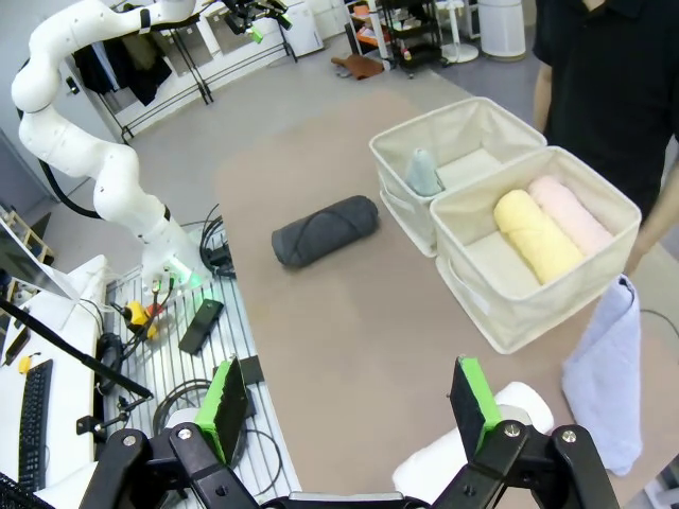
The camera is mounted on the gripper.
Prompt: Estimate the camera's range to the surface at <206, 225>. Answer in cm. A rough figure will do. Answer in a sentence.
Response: From the lens, the surface at <206, 225> is about 111 cm away.

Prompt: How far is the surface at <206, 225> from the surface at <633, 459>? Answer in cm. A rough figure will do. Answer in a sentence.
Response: The distance of the surface at <206, 225> from the surface at <633, 459> is about 116 cm.

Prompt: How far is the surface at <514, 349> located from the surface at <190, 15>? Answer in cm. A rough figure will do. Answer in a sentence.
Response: Measured point to point, the surface at <514, 349> and the surface at <190, 15> are 94 cm apart.

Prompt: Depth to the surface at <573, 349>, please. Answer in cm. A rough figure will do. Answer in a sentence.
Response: The estimated depth of the surface at <573, 349> from the camera is 51 cm.

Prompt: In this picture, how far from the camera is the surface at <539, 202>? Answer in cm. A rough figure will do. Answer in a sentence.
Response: Judging by eye, the surface at <539, 202> is 61 cm from the camera.

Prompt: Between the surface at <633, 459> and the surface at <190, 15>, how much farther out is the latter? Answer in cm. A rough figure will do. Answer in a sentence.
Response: The difference in camera distance, the surface at <190, 15> minus the surface at <633, 459>, is 36 cm.

